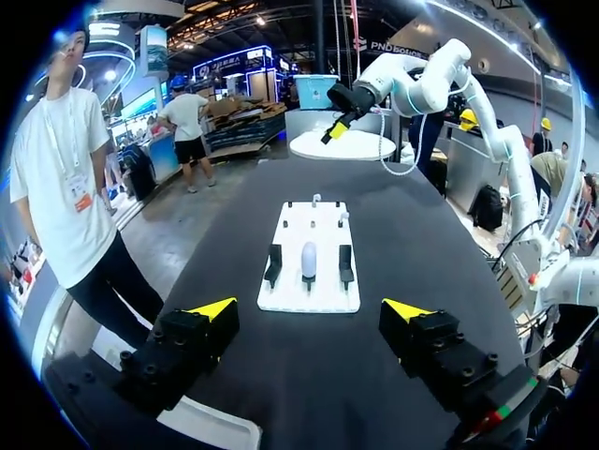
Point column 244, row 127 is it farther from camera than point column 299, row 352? Yep
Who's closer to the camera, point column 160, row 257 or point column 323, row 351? Point column 160, row 257 and point column 323, row 351 differ in depth, and the closer of them is point column 323, row 351.
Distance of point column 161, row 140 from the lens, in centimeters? Along the camera's viewing axis, point column 161, row 140 is 216 cm out.
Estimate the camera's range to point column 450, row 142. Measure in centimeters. Point column 450, row 142 is at a depth of 172 cm.
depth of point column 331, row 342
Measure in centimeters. The camera sees point column 331, row 342 at a depth of 23 cm.
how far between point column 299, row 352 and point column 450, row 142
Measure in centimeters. Measured point to point, point column 299, row 352 and point column 450, row 142 are 256 cm apart.
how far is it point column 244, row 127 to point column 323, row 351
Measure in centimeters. In the real scene, point column 244, row 127 and point column 323, row 351 are separated by 312 cm, point to point.
